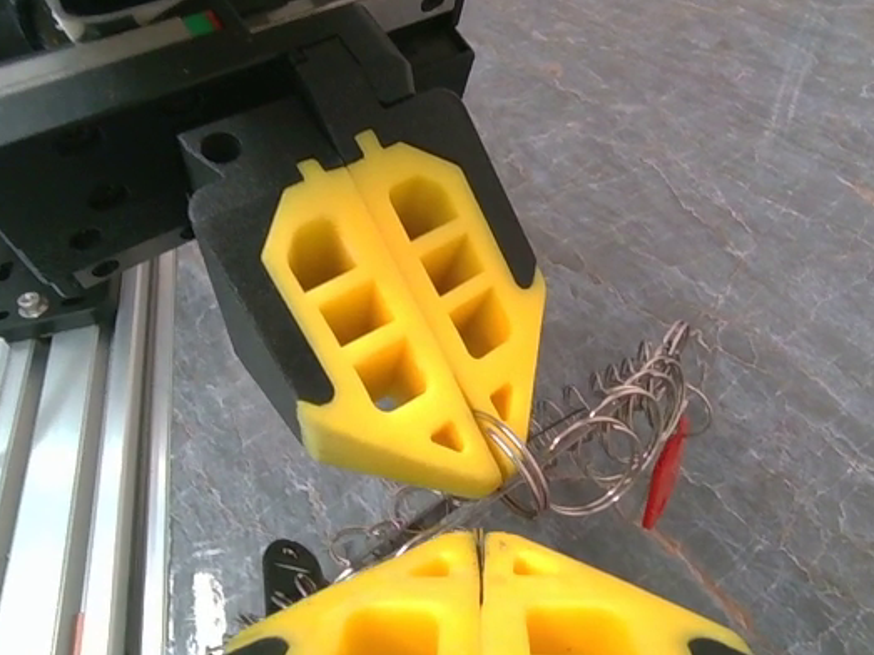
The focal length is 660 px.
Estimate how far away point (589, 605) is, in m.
0.071
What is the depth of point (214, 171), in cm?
10.3
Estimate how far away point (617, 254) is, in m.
0.350
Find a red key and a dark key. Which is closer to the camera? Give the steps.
Red key: pixel (665, 470), depth: about 26.0 cm
Dark key: pixel (288, 570), depth: about 23.4 cm
Compare the depths: 23.4 < 26.0
Closer to the camera: dark key
